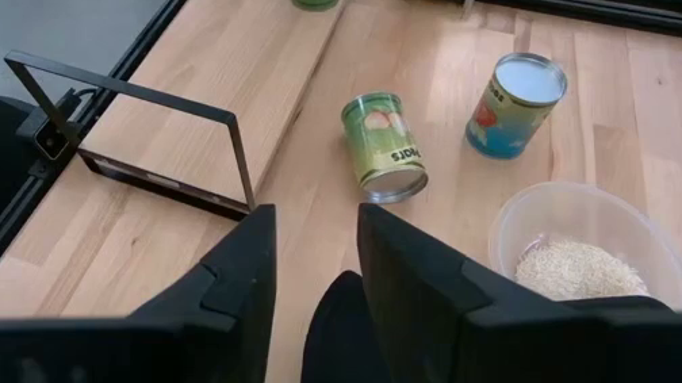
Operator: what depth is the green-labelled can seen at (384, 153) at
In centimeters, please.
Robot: 42.0
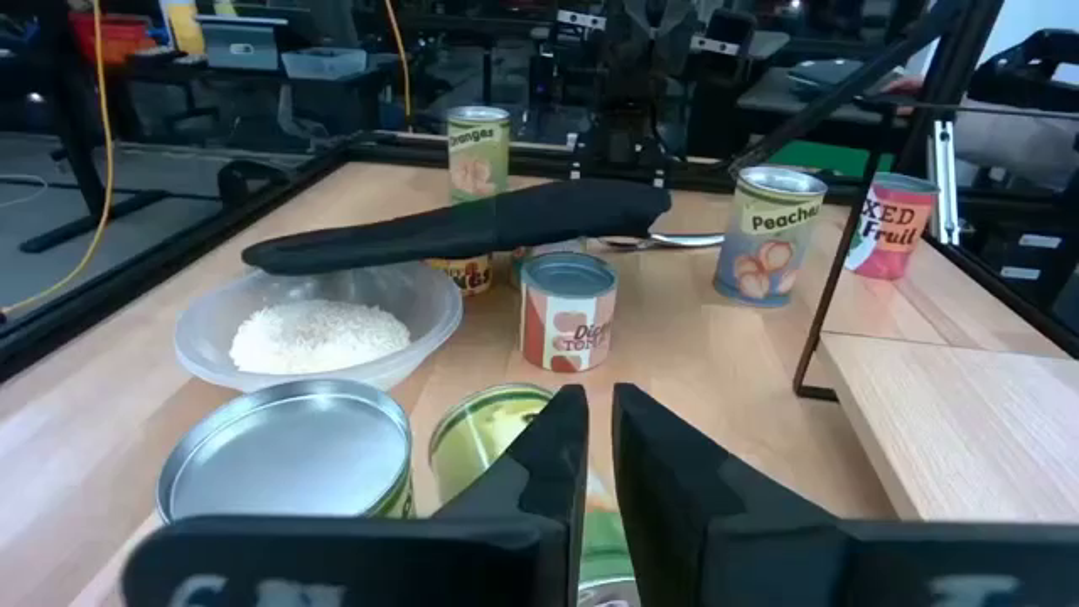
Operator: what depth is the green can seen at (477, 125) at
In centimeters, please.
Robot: 48.2
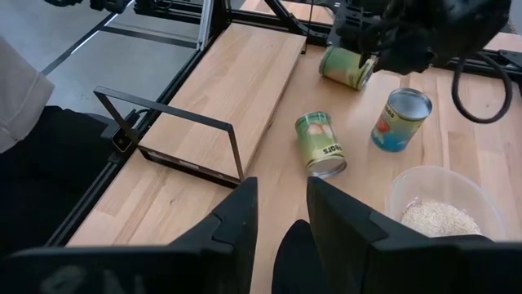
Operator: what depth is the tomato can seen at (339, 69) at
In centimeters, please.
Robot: 55.9
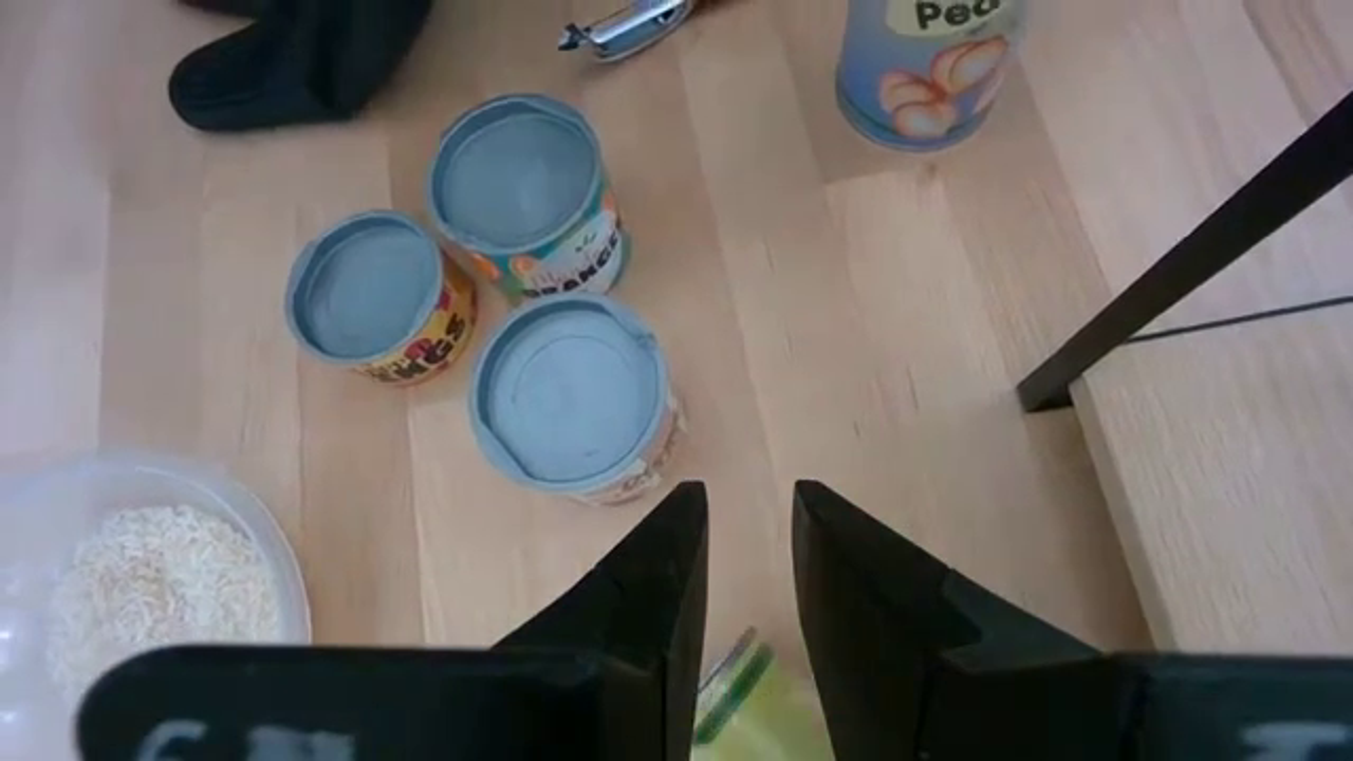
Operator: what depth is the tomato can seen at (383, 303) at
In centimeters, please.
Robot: 26.5
